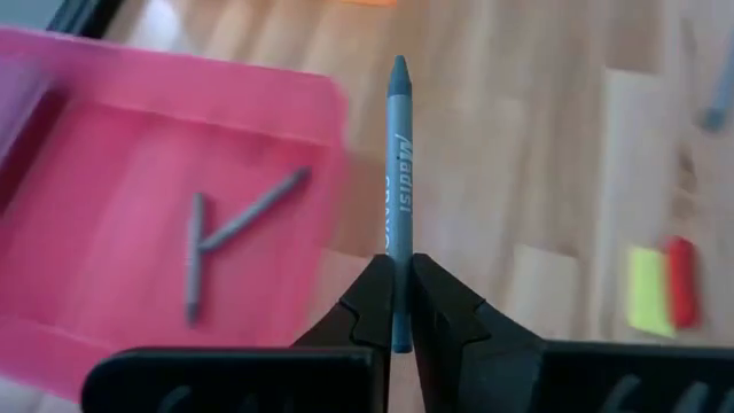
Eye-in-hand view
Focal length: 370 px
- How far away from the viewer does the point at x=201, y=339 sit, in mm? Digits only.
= 235
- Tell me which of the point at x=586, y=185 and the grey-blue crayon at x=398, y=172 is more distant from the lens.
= point at x=586, y=185
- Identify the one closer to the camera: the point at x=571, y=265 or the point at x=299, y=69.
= point at x=571, y=265
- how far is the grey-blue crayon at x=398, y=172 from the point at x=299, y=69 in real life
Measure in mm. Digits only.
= 228
